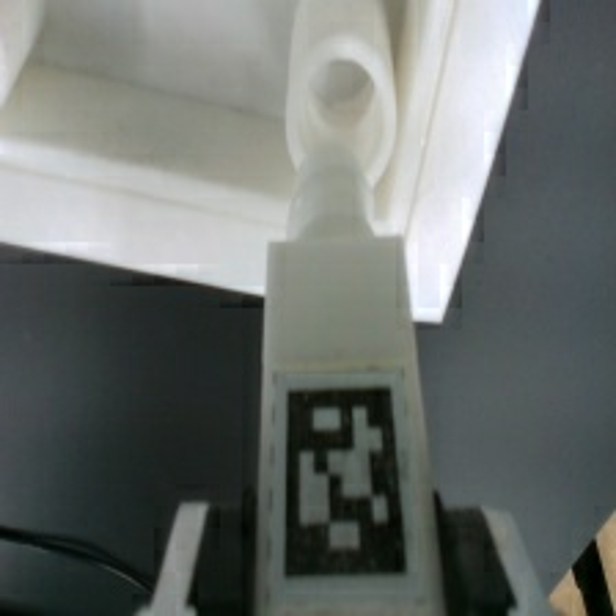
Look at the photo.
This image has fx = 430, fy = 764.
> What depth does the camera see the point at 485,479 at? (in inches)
The camera is 10.4 in from the point at 485,479.
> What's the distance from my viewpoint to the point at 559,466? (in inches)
Roughly 10.0 in.
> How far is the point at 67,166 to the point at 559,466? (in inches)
I get 10.4 in.
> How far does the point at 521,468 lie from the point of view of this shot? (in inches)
Approximately 10.1 in.
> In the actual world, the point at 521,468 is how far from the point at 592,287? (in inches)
3.4 in or so.
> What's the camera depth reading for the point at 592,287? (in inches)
Depth: 7.7 in.
